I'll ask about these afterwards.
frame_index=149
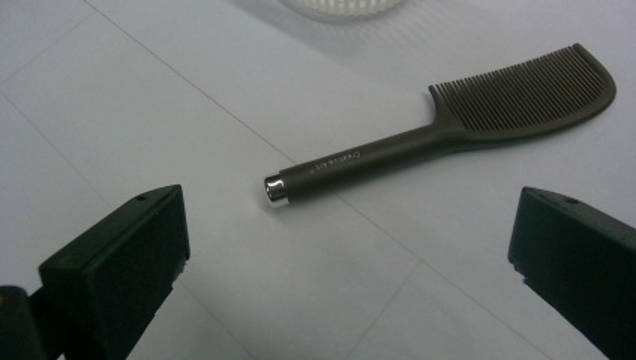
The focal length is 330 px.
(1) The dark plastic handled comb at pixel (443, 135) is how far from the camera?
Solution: ~182 millimeters
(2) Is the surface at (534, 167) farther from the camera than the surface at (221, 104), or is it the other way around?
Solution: the surface at (221, 104)
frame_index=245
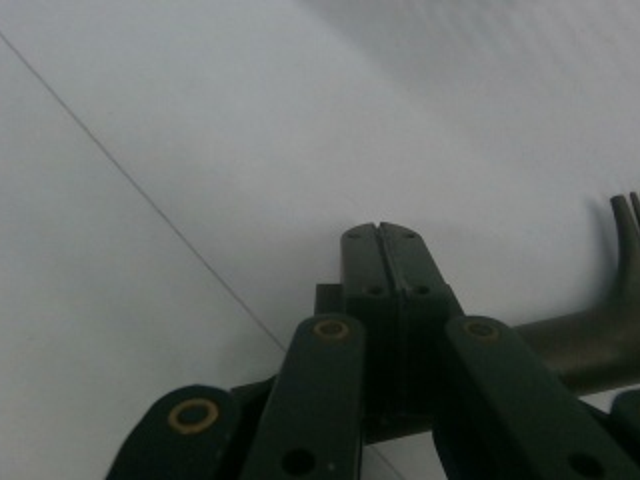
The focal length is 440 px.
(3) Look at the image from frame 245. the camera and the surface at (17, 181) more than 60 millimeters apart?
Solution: yes
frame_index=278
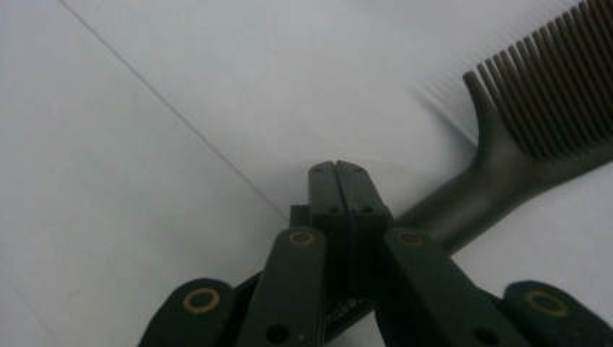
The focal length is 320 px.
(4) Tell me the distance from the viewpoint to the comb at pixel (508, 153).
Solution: ~102 millimeters
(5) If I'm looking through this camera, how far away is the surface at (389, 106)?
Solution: ~112 millimeters
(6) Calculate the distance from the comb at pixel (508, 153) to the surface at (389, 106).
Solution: ~42 millimeters
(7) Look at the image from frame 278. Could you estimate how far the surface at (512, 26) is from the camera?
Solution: ~110 millimeters
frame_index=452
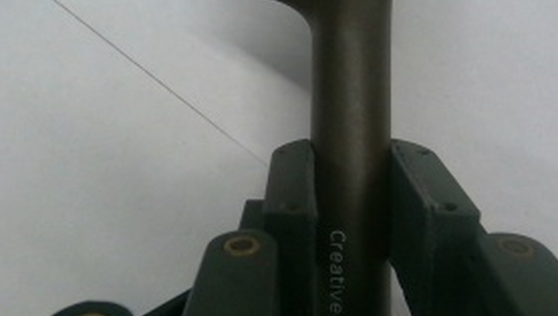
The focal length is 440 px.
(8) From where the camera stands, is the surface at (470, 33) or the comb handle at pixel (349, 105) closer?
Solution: the comb handle at pixel (349, 105)
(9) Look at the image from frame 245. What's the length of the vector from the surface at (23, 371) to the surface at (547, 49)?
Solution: ~175 millimeters
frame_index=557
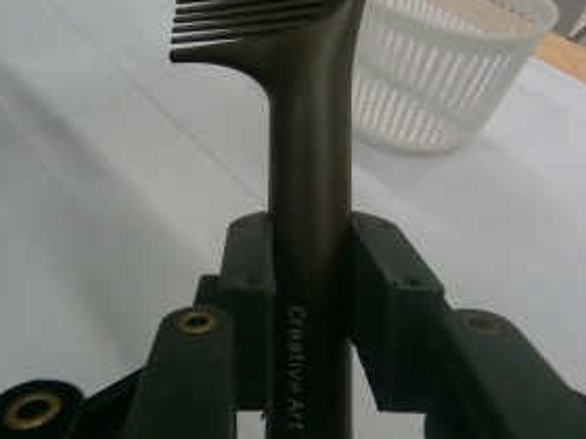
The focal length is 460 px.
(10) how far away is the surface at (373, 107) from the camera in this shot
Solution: ~307 millimeters
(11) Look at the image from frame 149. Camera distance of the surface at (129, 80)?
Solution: ~231 millimeters
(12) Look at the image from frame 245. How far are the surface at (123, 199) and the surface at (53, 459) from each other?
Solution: ~74 millimeters
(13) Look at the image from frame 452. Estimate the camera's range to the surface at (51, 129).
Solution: ~149 millimeters
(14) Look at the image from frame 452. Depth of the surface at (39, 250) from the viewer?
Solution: ~143 millimeters
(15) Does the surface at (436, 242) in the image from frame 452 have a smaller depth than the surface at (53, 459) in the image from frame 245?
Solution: yes
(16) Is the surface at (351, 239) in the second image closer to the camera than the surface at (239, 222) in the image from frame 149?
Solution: yes
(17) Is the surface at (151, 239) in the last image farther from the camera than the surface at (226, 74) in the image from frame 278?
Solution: yes
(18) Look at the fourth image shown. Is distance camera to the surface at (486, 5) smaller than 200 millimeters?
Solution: yes
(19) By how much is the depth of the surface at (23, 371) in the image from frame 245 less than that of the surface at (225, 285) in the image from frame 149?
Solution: 51 millimeters
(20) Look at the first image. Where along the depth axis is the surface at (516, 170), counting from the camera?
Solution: ~185 millimeters
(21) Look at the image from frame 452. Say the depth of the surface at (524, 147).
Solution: ~127 millimeters
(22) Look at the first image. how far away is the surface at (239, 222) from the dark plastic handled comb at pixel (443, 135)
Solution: ~126 millimeters
